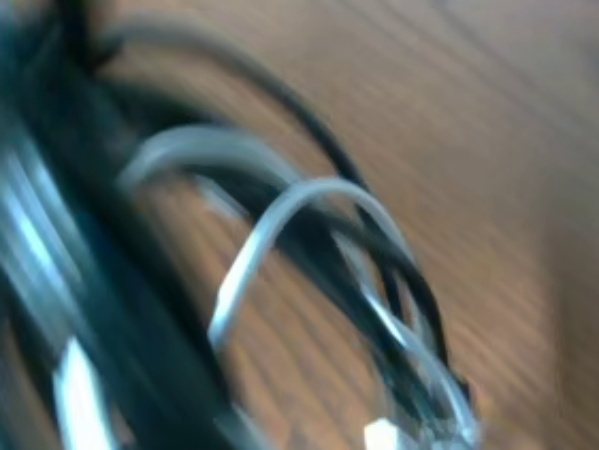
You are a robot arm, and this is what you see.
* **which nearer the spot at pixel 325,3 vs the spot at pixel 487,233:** spot at pixel 487,233
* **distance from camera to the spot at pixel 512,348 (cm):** 26.8
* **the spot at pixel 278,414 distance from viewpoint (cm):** 26.7
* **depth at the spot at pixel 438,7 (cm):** 39.5
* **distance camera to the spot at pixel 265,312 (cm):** 29.5
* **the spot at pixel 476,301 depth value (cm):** 28.2
